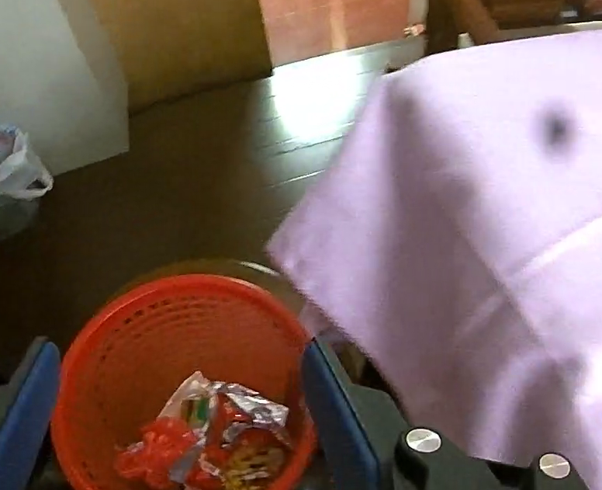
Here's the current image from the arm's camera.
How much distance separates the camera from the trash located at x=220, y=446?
roughly 395 mm
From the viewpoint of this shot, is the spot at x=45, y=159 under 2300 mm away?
yes
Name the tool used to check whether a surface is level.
A spirit level
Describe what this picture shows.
A gripper is positioned over a red plastic basket holding crumpled wrappers, next to a light purple cloth hanging above a dark floor.
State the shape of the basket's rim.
Round
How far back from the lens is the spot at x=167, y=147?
roughly 1339 mm
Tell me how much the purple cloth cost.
The photo can't show its price.
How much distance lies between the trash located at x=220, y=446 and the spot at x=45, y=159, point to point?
roughly 1152 mm
